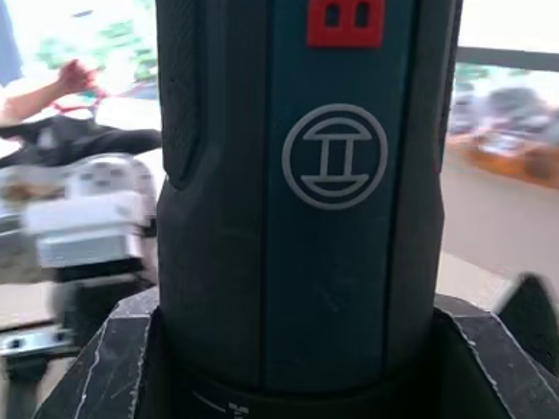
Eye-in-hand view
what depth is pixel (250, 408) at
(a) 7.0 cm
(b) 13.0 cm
(a) 7.0 cm
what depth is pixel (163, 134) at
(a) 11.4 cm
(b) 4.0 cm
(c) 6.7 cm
(c) 6.7 cm
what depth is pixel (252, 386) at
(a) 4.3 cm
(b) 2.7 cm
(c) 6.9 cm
(c) 6.9 cm
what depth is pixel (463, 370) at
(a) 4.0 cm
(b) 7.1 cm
(b) 7.1 cm
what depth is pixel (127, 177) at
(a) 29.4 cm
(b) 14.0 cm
(a) 29.4 cm
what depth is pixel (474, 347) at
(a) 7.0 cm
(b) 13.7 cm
(a) 7.0 cm
